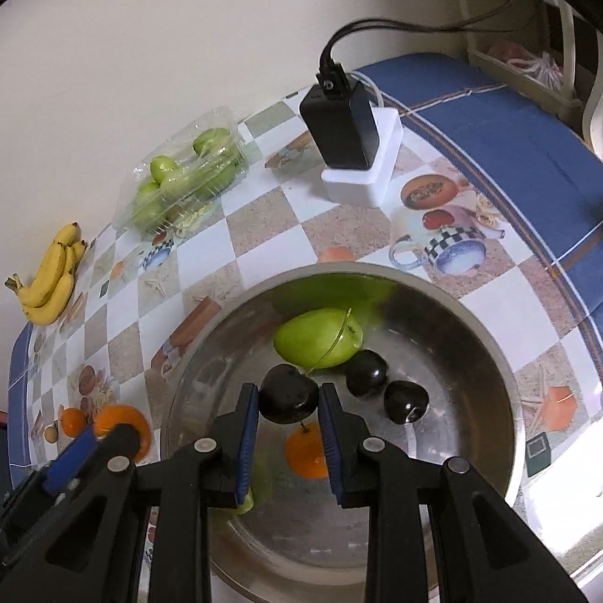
- Cropping in from just one edge, from which edge, top or bottom, would the small orange at pixel [307, 452] survive longer than the green mango?
= top
- Suppose the steel bowl at pixel [456, 348] gets flicked horizontally so it crosses the whole picture before leaving. Does it go right or left?
= left
